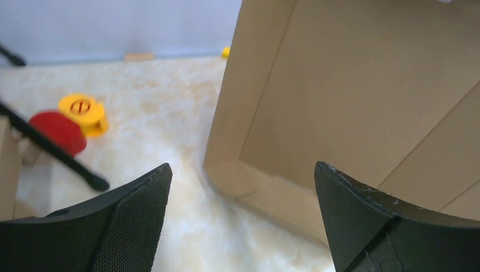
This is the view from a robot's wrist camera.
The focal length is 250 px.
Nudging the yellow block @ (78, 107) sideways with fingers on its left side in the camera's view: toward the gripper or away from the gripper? Toward the gripper
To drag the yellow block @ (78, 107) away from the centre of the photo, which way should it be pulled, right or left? Left
